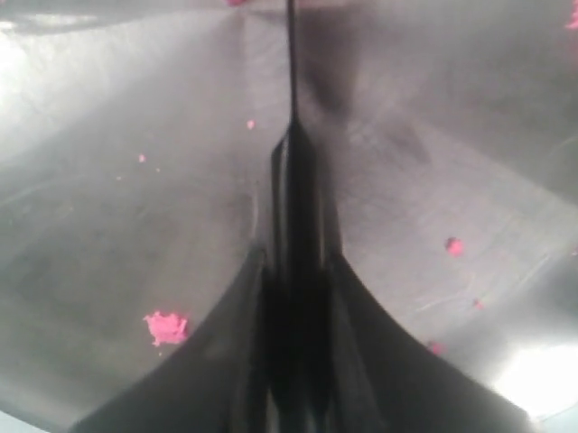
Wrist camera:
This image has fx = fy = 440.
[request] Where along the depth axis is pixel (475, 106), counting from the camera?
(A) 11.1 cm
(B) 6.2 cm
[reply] (A)
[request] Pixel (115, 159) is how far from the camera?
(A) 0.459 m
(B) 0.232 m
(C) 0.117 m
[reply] (C)
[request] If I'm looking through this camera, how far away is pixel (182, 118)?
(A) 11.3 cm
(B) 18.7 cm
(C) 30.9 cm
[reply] (A)
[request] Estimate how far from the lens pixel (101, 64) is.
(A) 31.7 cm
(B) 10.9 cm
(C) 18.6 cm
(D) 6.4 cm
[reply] (B)
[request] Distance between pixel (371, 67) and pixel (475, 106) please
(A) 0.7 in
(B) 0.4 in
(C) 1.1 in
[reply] (C)
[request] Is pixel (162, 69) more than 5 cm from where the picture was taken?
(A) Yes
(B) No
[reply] (A)
